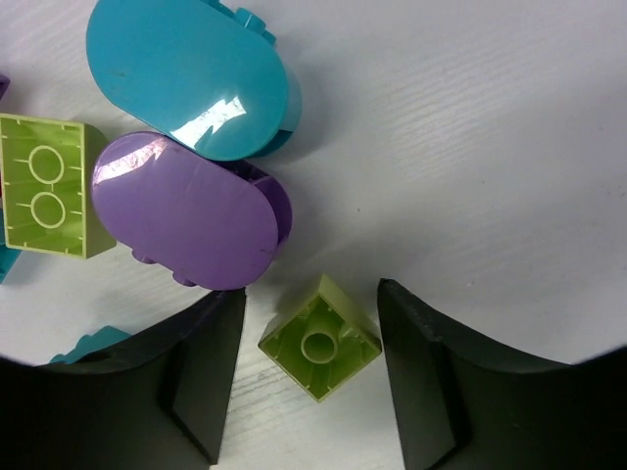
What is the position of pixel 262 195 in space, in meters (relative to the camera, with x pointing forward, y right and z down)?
(0.116, -0.014, -0.011)

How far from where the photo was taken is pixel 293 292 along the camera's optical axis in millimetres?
155

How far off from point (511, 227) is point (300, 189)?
7.9 centimetres

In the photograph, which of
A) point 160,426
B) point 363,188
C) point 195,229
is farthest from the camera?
point 363,188

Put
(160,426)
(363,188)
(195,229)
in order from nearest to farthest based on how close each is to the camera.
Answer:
1. (160,426)
2. (195,229)
3. (363,188)

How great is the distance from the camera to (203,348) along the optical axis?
9.7cm

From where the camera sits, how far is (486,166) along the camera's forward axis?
137 millimetres

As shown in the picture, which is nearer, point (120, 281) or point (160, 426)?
point (160, 426)

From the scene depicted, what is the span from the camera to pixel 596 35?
12.4cm

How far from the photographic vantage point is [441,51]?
0.130 meters

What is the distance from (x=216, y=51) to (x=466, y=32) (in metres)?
0.083

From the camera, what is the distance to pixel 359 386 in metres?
0.161

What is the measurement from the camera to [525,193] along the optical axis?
0.137 m

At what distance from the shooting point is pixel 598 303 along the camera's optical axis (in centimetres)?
14.3

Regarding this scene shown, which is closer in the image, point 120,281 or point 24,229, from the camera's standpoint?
point 24,229

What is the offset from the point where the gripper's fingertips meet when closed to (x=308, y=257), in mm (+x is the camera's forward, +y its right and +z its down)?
(2, -1, -12)

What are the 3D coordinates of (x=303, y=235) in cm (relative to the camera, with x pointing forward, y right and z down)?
(14.9, -0.3, 0.1)

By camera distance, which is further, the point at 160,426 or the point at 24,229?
the point at 24,229

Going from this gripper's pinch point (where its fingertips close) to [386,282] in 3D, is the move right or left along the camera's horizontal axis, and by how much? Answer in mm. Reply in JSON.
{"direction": "right", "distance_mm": 28}

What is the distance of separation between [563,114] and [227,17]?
114 mm

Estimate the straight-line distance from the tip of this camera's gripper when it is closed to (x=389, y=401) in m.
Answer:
0.061

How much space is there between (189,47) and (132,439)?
98mm

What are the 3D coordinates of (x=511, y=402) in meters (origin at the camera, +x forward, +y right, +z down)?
(0.049, 0.026, 0.022)

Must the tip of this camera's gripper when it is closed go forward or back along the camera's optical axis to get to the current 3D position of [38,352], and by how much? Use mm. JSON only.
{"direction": "forward", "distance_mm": 26}

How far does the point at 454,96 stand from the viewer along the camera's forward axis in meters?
0.133

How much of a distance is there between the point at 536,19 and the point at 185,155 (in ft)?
0.398

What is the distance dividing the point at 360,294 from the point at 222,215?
6.4 centimetres
